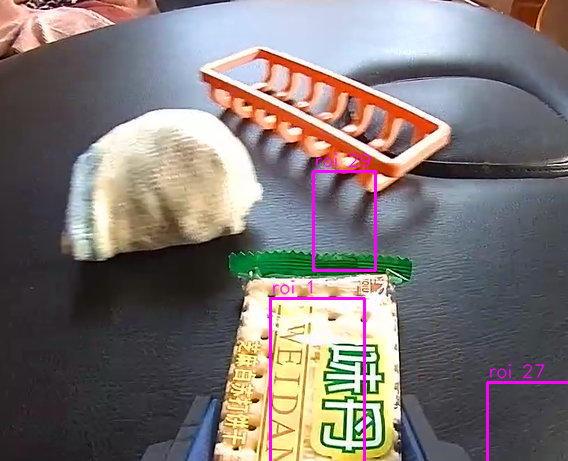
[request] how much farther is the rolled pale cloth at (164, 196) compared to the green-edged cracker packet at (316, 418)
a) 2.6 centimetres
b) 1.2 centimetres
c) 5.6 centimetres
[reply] c
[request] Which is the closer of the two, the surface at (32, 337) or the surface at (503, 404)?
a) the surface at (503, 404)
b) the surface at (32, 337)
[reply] a
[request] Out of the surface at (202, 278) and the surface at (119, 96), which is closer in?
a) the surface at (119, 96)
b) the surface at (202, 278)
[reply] b
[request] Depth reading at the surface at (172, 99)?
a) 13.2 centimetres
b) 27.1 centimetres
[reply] b
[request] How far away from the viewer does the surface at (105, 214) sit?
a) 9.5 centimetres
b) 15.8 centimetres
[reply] b
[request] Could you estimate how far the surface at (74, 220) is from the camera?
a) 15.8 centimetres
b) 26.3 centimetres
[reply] a
